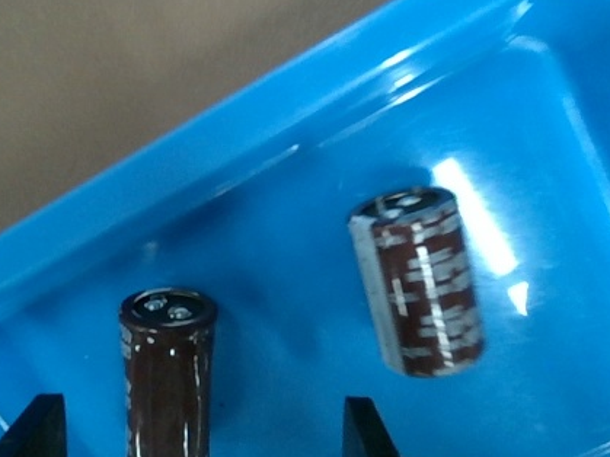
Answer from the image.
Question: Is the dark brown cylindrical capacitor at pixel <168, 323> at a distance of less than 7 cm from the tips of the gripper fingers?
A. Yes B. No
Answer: A

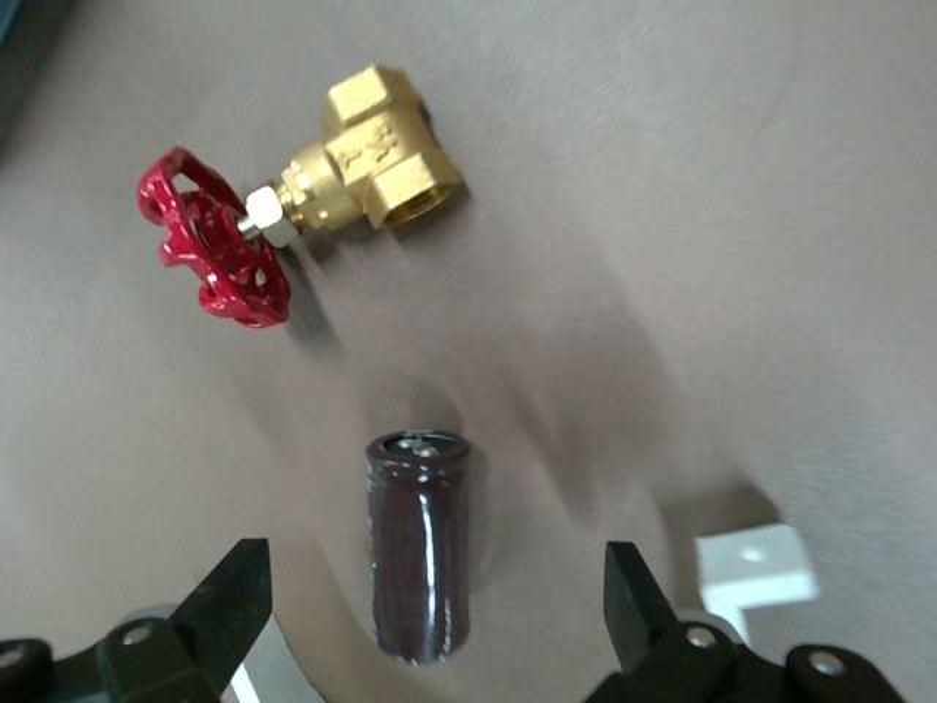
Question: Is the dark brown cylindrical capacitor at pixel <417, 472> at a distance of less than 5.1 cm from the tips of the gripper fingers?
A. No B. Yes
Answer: B

